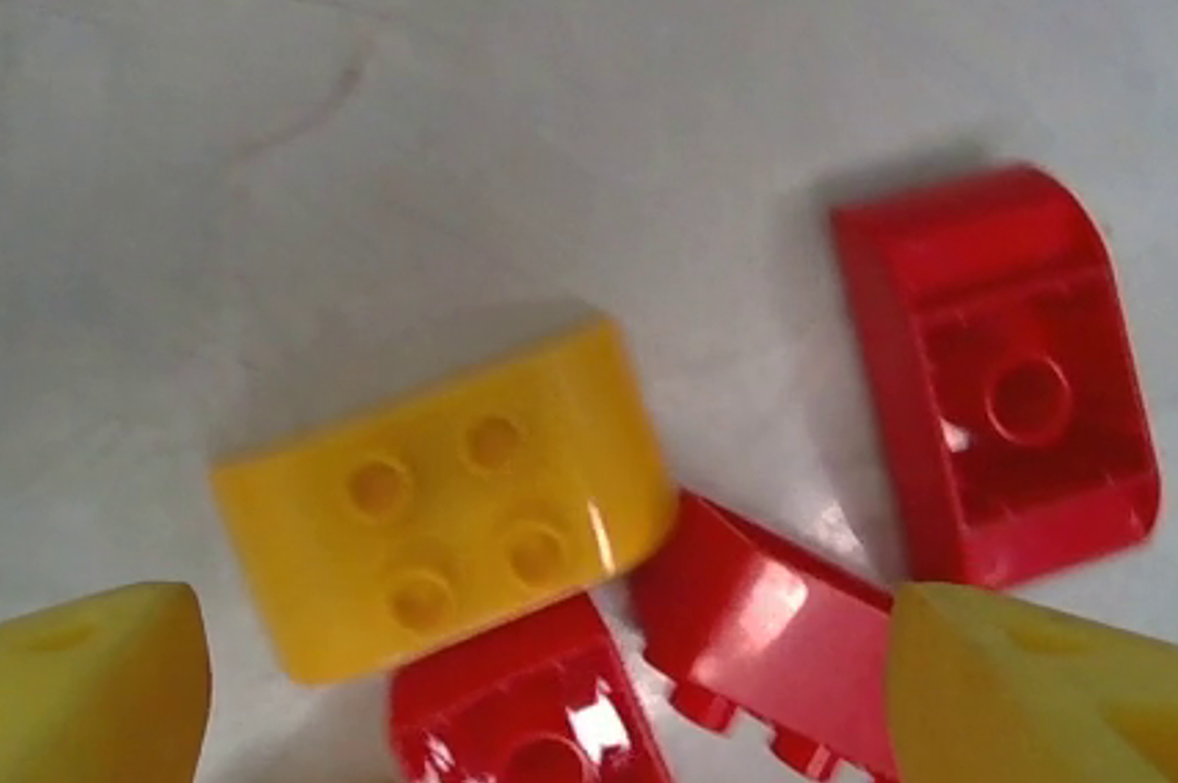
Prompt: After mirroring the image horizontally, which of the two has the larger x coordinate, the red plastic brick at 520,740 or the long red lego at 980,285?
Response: The red plastic brick

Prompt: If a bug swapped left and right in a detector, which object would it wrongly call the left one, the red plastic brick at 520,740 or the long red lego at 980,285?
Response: The long red lego

